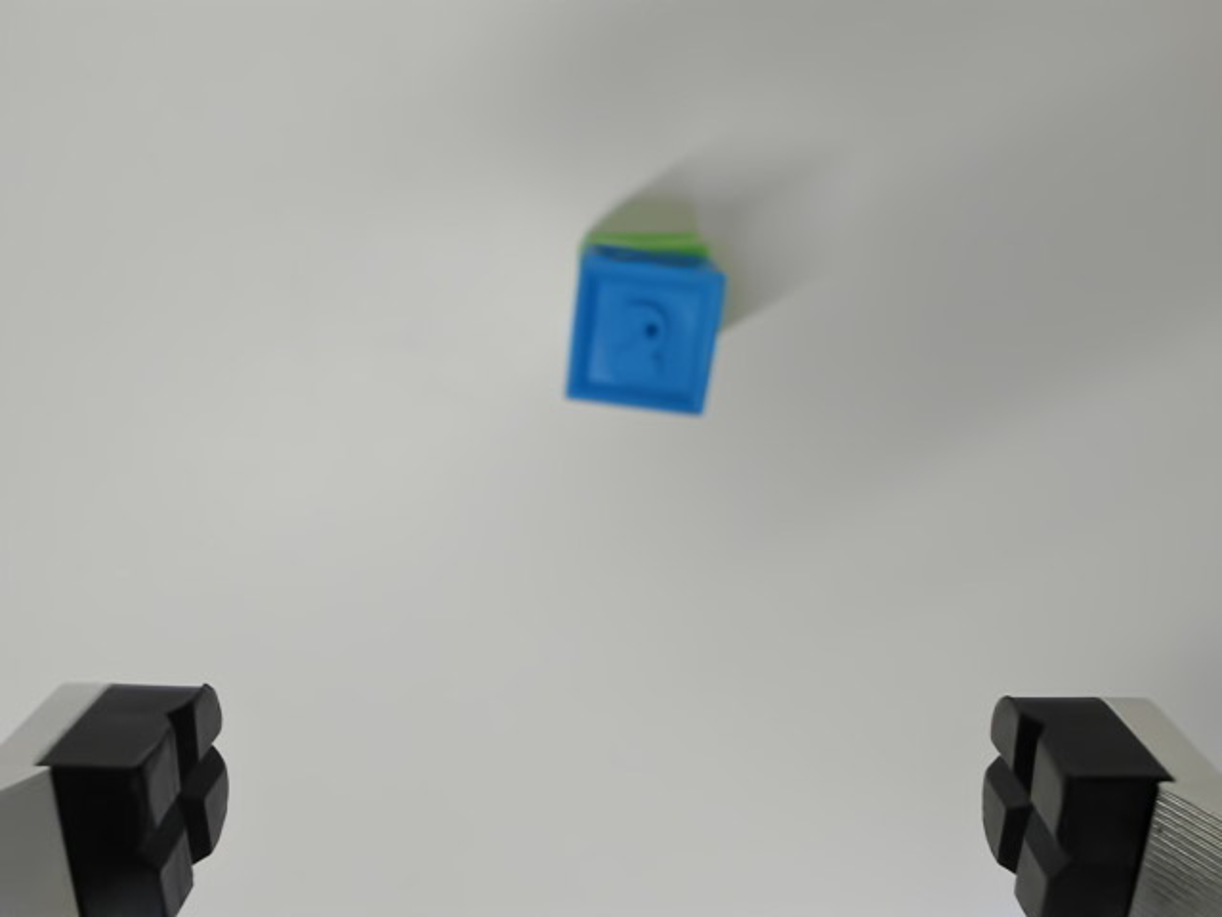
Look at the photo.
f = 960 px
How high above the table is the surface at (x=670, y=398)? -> 103 millimetres
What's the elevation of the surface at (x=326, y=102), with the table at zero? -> 0 millimetres
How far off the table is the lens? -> 457 millimetres
